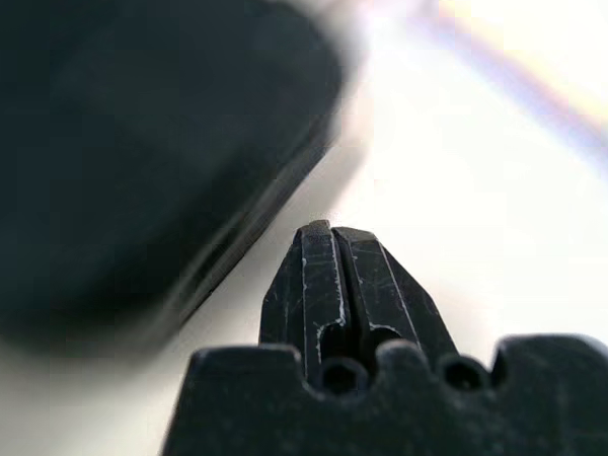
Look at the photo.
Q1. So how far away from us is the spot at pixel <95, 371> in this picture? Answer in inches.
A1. It's about 5.1 in away.

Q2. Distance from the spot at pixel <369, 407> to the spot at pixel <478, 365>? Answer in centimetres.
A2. That's roughly 2.1 cm.

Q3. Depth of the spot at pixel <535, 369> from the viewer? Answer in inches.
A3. The camera is 2.2 in from the spot at pixel <535, 369>.

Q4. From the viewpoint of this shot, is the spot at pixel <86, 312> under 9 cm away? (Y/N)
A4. N.

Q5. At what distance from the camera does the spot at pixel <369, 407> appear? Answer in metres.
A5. I'd estimate 0.055 m.

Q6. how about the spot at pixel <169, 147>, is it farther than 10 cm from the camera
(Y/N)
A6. Y.

